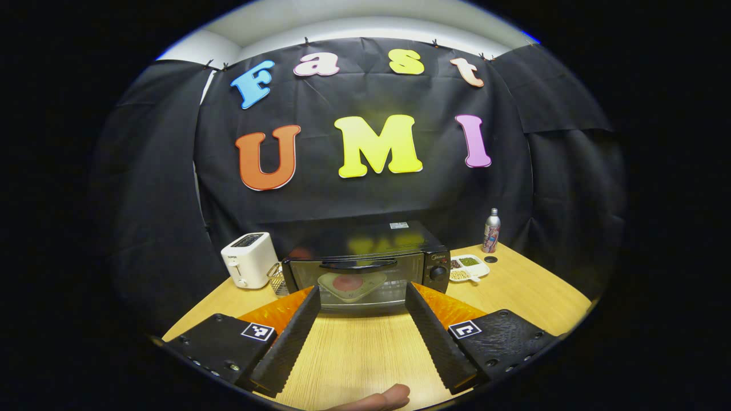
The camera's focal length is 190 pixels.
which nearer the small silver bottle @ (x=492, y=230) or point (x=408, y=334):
Point (x=408, y=334)
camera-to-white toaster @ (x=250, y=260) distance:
44 centimeters
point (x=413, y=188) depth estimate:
71 centimeters
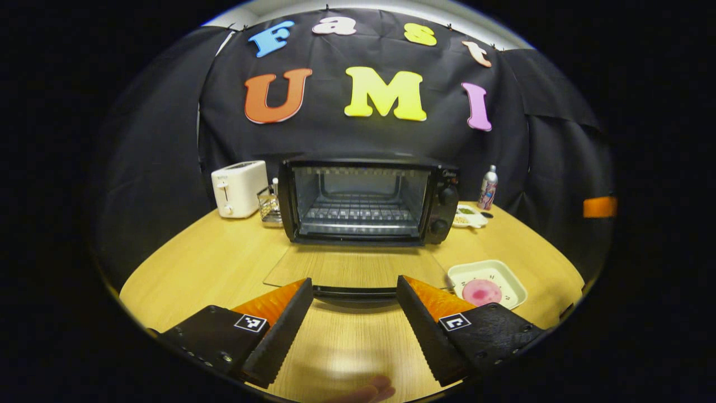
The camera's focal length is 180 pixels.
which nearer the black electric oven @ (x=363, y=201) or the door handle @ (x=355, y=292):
The door handle
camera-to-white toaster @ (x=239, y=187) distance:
41 centimeters
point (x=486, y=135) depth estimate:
60 centimeters
